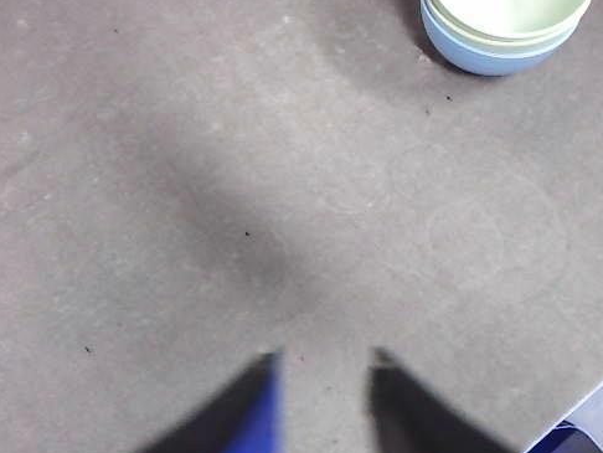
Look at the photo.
Need depth of the surface at column 485, row 428 from the camera. It's roughly 39.4 centimetres from the lens.
Quick one: depth of the surface at column 150, row 256? 45.3 centimetres from the camera.
Please compute the straight-line distance between the surface at column 150, row 256 and the surface at column 485, row 428. About 28.6 centimetres, straight-line.
Measure the surface at column 452, row 216 to the surface at column 1, row 225, straight line. About 36.6 centimetres apart.
Compute the depth of the surface at column 443, row 165 in camera coordinates. Somewhere near 47.8 centimetres.
Which is closer to the camera if you compare the surface at column 452, row 216 and the surface at column 24, row 52? The surface at column 452, row 216, I think.
In this image, is the surface at column 1, row 225 over 32 centimetres away from the camera? yes
What's the camera's distance to the surface at column 261, row 196? The camera is 47.1 centimetres from the surface at column 261, row 196.
